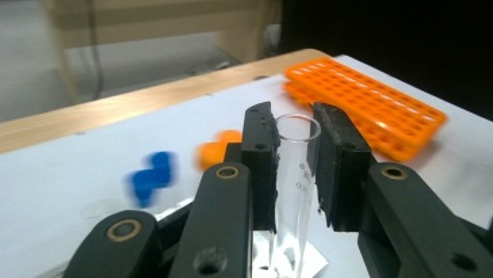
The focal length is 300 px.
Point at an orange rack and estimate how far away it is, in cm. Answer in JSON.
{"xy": [397, 122], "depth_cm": 40.9}
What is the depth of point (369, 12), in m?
1.271
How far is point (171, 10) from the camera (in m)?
1.584
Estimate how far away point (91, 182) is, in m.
0.320
